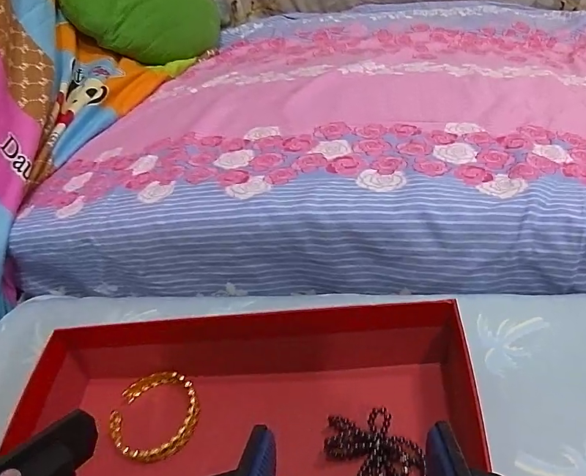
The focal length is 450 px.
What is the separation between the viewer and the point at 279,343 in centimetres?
23.7

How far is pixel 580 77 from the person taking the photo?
51.5cm

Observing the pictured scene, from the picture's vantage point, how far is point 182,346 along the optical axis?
0.810 ft

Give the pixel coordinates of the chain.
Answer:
(380, 457)

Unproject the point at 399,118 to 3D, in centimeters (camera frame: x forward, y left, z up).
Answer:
(43.5, -10.2, 12.2)

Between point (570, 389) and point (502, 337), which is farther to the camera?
point (502, 337)

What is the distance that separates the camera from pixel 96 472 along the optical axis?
8.59 inches

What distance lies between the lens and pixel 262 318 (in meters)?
0.229

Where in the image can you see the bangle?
(156, 417)

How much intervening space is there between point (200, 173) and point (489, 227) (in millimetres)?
249

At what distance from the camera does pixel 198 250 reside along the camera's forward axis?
1.178 feet

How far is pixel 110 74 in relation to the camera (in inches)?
26.64

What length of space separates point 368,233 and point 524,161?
149 mm

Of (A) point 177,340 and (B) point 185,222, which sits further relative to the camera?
(B) point 185,222

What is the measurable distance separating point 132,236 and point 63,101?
1.158ft

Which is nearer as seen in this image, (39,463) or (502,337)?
(39,463)

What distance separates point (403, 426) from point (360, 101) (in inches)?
14.69

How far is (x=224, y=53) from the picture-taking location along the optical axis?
2.707ft

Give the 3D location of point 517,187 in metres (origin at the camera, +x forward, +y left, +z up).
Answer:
(0.304, -0.162, 0.043)
